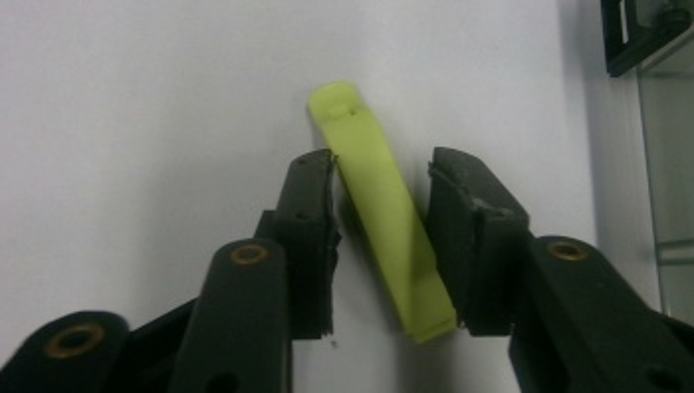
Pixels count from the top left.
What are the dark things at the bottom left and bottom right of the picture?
The gripper's fingers
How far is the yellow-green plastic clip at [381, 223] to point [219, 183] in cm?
4.4 centimetres
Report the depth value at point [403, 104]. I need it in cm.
11.4 centimetres
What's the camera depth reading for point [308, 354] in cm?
10.3 centimetres
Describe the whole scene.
Two dark gripper fingers reach in from the bottom of the picture, on either side of a slim yellow-green object lying on a plain whitish surface. Along the right edge there is a pale border, with a black fitting in the upper corner and a greyish, glassy-looking area beside it.
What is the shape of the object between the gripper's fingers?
It is a long, narrow strip with a rounded upper end.
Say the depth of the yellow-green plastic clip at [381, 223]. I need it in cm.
9.8 centimetres
